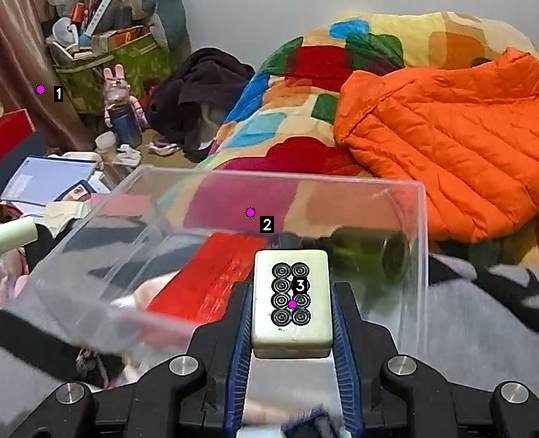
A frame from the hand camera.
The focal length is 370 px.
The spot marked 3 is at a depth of 11.4 cm.
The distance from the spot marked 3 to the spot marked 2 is 22.0 cm.
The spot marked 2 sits 33.0 cm from the camera.
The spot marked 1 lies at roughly 157.6 cm from the camera.
